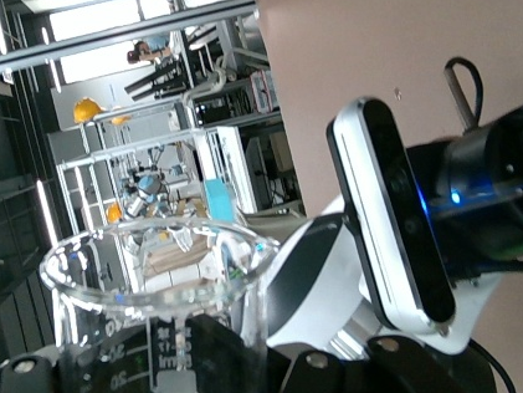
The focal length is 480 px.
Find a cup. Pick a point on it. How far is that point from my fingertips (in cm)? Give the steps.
Where the fingertips would meet: pixel (183, 312), depth ~ 16.4 cm
Cup: pixel (160, 322), depth ~ 9.4 cm
Ahead = object depth - fingertip depth = 9.4 - 16.4 = -7.0 cm
Right of the fingertips ~ 0.0 cm
Down from the fingertips ~ -2.4 cm
Distance = sqrt(ahead**2 + right**2 + down**2) = sqrt((-7.0)**2 + 0.0**2 + (-2.4)**2) = 7.4 cm
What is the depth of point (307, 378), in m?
0.104
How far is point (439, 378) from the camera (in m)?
0.090
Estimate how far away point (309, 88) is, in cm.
102.8
